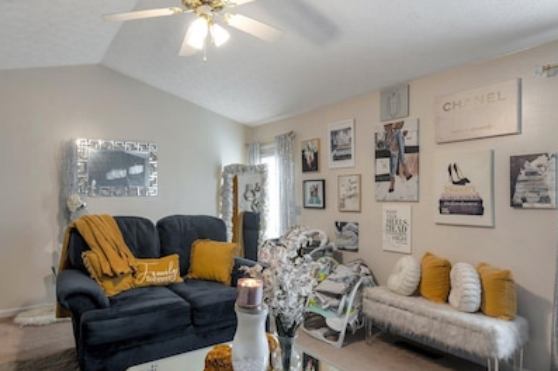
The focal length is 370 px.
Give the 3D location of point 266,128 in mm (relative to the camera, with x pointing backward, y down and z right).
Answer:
(-5283, -804, -226)

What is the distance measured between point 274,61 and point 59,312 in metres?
2.85

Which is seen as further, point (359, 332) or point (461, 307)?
point (359, 332)

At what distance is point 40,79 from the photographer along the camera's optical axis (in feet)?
12.6

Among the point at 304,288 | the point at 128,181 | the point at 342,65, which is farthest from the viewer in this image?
the point at 128,181

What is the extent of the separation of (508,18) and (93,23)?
3136 millimetres

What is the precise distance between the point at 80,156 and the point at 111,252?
1.88 metres

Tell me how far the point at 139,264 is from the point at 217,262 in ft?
2.16

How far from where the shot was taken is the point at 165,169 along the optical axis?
15.4 feet

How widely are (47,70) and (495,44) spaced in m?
4.28

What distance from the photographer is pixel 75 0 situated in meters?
2.64

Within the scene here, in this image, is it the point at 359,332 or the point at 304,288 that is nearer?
the point at 304,288

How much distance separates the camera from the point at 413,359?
297 centimetres

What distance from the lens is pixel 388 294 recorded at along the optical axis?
3131mm

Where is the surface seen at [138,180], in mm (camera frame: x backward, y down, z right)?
(-4440, -59, -1812)

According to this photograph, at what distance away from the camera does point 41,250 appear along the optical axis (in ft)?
12.4

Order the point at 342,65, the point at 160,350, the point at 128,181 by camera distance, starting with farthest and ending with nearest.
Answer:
the point at 128,181
the point at 342,65
the point at 160,350

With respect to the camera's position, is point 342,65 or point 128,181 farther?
point 128,181

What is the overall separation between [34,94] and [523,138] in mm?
4592

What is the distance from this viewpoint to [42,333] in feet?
10.0

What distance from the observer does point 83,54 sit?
377cm

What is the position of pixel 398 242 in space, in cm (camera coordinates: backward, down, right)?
(-357, 54, 107)

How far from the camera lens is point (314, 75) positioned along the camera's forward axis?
145 inches
